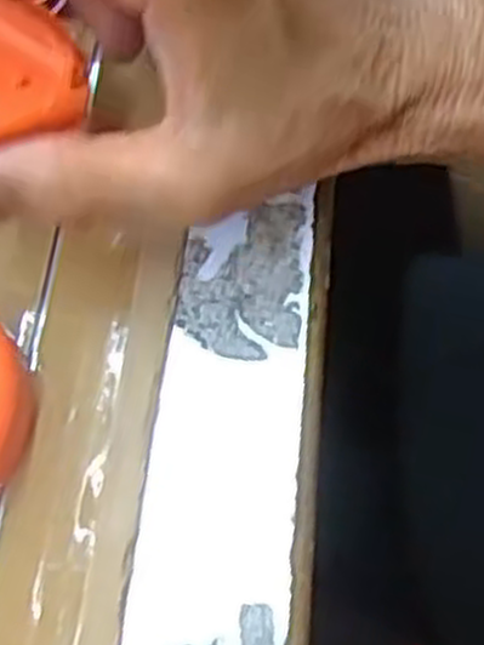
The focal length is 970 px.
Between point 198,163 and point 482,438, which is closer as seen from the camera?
point 198,163

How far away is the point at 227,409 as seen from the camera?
26.8 cm

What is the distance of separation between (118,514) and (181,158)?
93 millimetres

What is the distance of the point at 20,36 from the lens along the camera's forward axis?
27.1cm

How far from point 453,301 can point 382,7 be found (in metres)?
0.174

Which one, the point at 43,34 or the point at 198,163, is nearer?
the point at 198,163

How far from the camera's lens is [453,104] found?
26.0 cm

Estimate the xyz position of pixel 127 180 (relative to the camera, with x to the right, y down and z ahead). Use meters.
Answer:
(-0.028, -0.036, 0.243)

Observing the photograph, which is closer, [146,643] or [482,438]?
[146,643]

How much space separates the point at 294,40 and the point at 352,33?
0.019m

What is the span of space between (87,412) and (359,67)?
0.116 meters

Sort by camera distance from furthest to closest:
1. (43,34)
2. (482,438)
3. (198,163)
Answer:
(482,438)
(43,34)
(198,163)

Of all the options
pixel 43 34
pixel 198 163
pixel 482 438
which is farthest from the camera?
pixel 482 438

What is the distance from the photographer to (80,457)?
0.263 m

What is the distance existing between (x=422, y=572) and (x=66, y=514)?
19.9 centimetres

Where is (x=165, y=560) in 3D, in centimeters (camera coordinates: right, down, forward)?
(-2.0, 6.2, 25.6)

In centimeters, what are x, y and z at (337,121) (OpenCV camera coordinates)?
(2.5, -5.1, 24.7)

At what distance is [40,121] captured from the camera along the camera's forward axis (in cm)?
26.1

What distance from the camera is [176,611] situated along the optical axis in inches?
9.85

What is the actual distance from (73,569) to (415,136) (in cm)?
14.5

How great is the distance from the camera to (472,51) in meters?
0.260

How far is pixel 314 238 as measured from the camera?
283 mm

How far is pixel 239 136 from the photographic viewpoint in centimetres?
23.9
